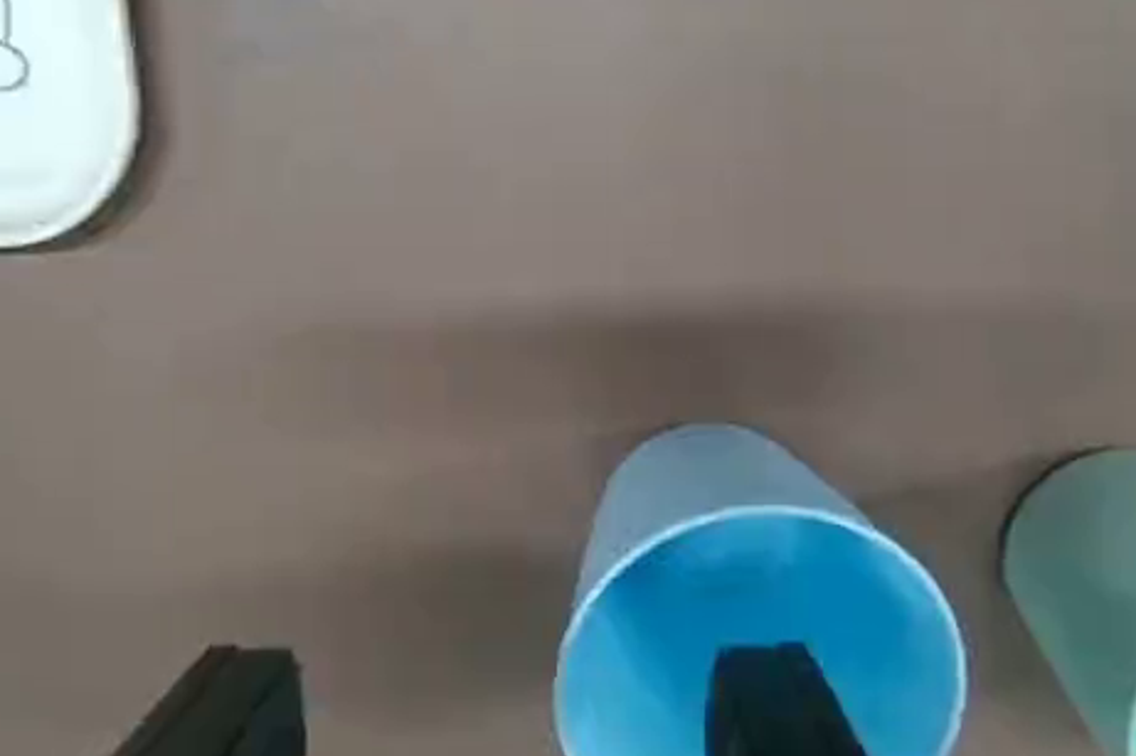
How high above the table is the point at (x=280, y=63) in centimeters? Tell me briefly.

Its height is 0.0 cm.

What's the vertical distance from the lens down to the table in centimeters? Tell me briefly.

The camera is at 23.9 cm.

